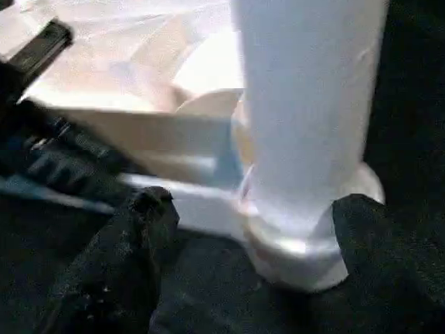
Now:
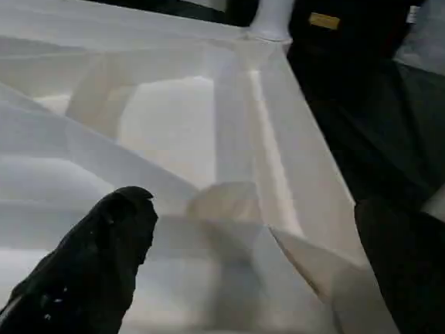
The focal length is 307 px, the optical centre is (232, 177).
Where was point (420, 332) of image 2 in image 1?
on the gripper
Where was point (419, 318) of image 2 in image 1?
on the gripper
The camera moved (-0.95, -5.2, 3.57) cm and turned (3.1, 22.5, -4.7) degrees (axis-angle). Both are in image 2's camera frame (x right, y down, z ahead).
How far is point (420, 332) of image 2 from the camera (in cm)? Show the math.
In image 1: it moves with the camera, so can't triangulate
Depth ≈ 6.8 cm
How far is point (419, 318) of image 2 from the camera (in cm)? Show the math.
In image 1: it moves with the camera, so can't triangulate
Depth ≈ 6.8 cm
